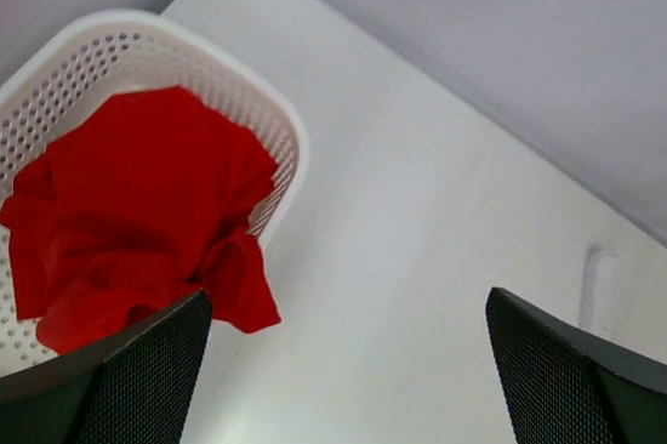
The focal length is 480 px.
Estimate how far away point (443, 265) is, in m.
0.548
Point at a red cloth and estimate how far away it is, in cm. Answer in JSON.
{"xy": [125, 220], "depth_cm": 38.5}
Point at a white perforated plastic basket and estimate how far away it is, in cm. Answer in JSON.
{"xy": [107, 53], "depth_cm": 43.5}
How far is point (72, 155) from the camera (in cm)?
40.1
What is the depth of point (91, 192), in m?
0.387
